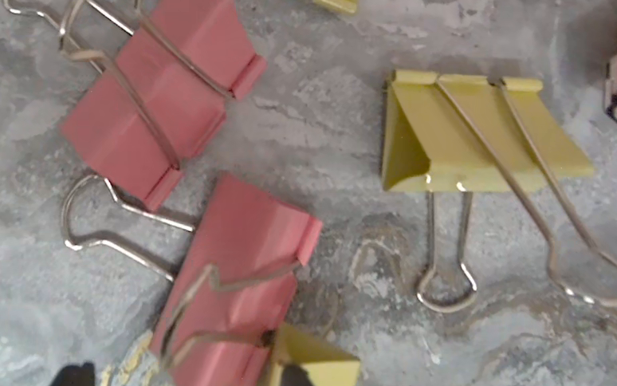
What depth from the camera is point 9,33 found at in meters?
0.126

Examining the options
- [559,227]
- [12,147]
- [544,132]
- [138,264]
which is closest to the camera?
[12,147]

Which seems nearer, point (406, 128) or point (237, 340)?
point (237, 340)

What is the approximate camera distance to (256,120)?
0.521ft

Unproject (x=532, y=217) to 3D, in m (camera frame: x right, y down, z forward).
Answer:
(0.071, 0.005, 0.203)

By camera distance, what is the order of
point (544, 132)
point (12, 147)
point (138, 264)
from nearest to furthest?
point (12, 147), point (138, 264), point (544, 132)

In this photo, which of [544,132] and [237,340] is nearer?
[237,340]

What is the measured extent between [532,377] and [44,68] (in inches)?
7.30

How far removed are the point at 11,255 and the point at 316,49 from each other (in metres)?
0.104

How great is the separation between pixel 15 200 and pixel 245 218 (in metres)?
0.063

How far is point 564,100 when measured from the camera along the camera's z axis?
201 mm

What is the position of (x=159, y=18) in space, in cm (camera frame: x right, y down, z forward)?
(-4.0, -4.3, 13.4)

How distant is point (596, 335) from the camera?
22.3 cm

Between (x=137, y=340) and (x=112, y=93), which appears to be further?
(x=137, y=340)

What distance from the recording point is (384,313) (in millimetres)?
188

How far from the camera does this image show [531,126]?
7.03 inches

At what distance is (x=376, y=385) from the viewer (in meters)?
0.191

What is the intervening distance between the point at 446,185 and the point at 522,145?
0.026m

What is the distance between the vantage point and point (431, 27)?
0.580ft

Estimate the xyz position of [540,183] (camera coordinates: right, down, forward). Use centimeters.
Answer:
(6.1, -0.5, 16.8)

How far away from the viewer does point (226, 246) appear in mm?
148

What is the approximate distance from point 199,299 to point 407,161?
0.229ft

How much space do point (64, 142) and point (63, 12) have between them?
34mm
